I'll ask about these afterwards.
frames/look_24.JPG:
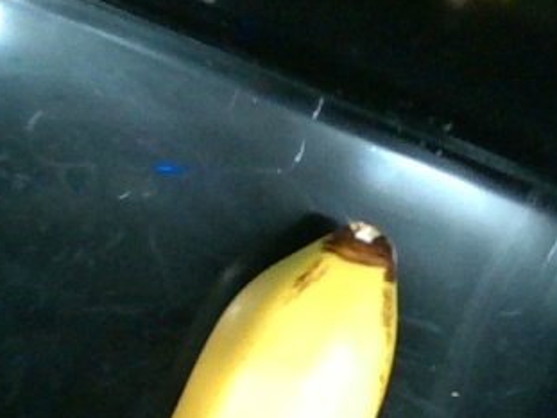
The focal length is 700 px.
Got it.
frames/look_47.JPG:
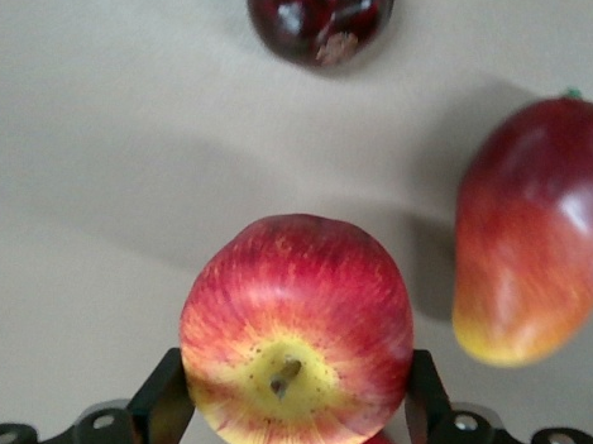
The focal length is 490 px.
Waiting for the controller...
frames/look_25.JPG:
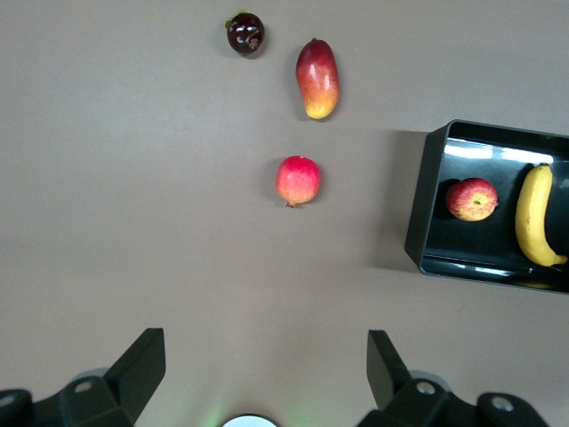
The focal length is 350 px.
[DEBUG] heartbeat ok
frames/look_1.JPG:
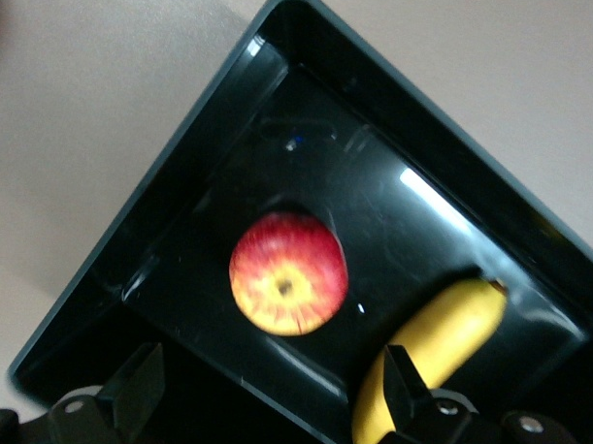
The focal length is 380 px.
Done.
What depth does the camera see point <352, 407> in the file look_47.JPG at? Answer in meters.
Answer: 0.138 m.
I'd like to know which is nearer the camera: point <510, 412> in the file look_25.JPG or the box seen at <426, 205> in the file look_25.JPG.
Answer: Point <510, 412> in the file look_25.JPG.
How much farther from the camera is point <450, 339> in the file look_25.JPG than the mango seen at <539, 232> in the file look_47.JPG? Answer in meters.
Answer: 0.486 m.
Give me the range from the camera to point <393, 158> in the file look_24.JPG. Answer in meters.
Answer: 0.155 m.
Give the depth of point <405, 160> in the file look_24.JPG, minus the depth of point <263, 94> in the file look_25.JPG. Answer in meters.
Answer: -0.446 m.
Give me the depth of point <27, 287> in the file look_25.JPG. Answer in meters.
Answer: 0.663 m.
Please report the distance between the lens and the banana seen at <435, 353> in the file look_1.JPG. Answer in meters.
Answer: 0.249 m.
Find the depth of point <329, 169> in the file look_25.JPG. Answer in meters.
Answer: 0.620 m.
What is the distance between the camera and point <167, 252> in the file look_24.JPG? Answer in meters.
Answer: 0.152 m.
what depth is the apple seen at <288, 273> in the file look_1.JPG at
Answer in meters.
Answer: 0.210 m.
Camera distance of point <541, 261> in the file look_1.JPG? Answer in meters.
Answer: 0.247 m.
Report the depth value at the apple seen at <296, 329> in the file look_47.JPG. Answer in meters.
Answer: 0.131 m.
